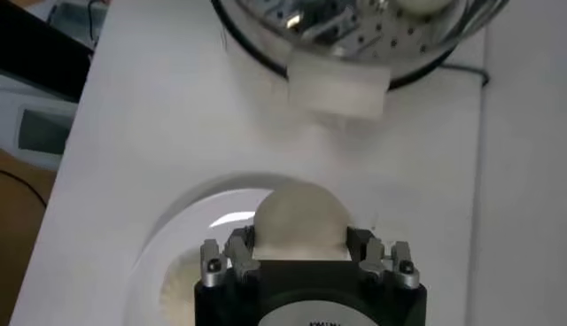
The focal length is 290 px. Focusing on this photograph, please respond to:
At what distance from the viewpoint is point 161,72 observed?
0.428 meters

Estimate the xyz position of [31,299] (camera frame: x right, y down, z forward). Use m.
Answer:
(-0.329, 0.174, 0.371)

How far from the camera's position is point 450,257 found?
1.386 feet

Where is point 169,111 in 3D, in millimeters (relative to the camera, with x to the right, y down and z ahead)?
(-170, -77, 421)

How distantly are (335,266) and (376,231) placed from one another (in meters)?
0.287

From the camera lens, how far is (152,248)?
14.45 inches

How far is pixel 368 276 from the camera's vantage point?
0.149m

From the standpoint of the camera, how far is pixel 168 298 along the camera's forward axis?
0.353 metres

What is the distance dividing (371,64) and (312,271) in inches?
6.35

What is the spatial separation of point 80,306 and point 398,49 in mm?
497

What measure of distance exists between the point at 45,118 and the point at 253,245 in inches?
40.20

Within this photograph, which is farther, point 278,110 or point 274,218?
point 278,110

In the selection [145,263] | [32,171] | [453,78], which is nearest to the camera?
[145,263]

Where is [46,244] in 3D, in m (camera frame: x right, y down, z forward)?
(-0.320, 0.106, 0.382)

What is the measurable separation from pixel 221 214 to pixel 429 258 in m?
0.305

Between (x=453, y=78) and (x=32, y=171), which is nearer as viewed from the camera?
(x=453, y=78)

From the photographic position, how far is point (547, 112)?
467 mm

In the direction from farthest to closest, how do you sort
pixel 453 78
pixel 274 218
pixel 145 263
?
pixel 453 78 → pixel 145 263 → pixel 274 218

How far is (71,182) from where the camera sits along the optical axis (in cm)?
39.6

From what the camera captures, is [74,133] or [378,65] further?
[74,133]

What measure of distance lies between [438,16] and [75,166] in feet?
1.606

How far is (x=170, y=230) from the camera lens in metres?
0.372

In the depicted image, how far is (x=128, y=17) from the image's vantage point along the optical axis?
0.435m
